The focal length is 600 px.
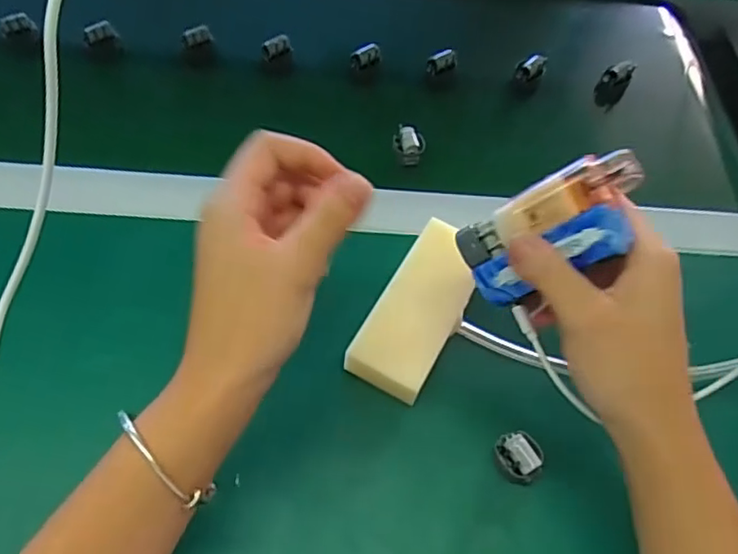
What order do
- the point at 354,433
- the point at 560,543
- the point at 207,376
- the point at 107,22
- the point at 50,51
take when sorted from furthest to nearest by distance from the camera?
the point at 107,22 → the point at 354,433 → the point at 560,543 → the point at 207,376 → the point at 50,51

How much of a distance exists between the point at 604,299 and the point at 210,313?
0.183 m

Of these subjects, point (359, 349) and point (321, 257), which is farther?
point (359, 349)

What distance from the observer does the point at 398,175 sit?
49.9cm

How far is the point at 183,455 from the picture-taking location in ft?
0.866

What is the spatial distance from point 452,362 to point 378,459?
7.9cm

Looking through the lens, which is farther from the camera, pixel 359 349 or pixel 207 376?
pixel 359 349

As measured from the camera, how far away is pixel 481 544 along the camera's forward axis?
0.337m

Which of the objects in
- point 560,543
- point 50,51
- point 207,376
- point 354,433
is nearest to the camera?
point 50,51

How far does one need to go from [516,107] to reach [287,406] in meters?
0.355

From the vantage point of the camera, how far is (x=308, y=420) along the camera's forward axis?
1.217 feet

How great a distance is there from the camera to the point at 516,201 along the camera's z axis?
0.312 m

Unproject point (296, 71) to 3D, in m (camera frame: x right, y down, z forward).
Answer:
(-0.068, -0.191, 0.559)

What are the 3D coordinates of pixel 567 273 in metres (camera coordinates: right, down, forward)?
(0.096, -0.002, 0.292)

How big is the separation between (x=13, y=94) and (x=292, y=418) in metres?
0.408

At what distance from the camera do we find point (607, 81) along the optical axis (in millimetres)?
563

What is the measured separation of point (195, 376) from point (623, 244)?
209 millimetres

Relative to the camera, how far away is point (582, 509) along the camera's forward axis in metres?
0.339

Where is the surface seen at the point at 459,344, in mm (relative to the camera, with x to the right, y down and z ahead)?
(59, 44, 397)

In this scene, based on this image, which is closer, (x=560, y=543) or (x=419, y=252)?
(x=560, y=543)

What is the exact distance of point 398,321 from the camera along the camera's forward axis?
1.248ft

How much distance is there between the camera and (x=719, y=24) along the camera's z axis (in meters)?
0.679

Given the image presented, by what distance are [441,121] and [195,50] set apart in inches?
9.16
